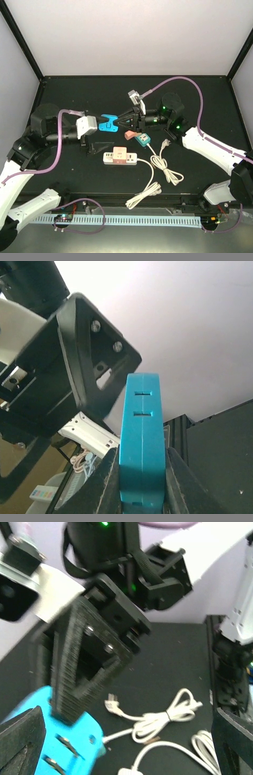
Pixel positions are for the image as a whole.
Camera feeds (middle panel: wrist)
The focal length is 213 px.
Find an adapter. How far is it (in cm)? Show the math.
Pixel: (141, 433)
Endpoints: (120, 443), (164, 443)
Apparent size = 164 − 120 = 44 px
Real size ≈ 1.6 cm
Depth = focal length × real size ÷ apparent size = 213 × 1.6 ÷ 44 = 7.7 cm
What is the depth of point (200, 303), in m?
0.555
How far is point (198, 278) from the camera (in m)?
0.526
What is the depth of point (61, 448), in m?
1.959
